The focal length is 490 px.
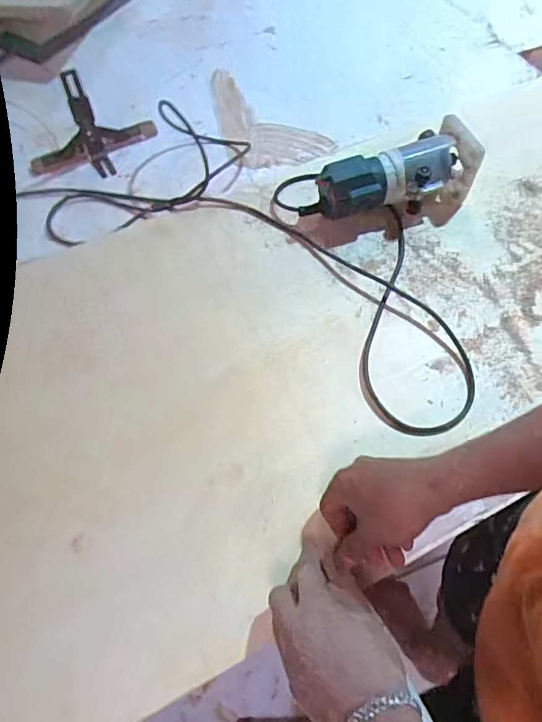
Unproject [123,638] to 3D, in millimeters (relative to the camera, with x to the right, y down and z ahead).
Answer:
(-133, 250, 436)

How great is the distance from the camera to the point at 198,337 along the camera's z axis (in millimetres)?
586

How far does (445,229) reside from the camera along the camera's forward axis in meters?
0.658

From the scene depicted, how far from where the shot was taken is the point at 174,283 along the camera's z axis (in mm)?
621

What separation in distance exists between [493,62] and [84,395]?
2.906 feet

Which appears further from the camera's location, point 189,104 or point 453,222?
point 189,104

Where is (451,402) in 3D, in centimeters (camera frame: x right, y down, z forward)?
(20.1, 4.6, 54.0)

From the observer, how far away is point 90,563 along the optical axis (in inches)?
18.34

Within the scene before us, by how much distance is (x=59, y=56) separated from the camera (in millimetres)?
871

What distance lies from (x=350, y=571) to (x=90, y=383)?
13.19 inches

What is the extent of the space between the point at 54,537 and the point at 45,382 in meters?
0.165

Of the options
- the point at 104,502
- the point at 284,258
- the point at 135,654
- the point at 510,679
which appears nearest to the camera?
the point at 510,679

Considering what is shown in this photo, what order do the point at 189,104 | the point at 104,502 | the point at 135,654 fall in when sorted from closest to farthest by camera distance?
the point at 135,654
the point at 104,502
the point at 189,104

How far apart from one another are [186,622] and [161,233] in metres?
0.467

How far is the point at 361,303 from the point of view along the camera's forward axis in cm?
59.8

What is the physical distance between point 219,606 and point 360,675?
0.534 feet

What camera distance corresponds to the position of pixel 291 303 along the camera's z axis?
605mm

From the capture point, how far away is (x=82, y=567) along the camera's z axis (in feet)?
1.520

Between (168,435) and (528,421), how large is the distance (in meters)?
0.342

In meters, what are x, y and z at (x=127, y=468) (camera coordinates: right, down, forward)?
(-0.149, 0.112, 0.506)

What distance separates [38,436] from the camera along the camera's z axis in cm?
50.1

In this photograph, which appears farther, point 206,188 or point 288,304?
point 206,188

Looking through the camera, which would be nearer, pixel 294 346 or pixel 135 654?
pixel 135 654
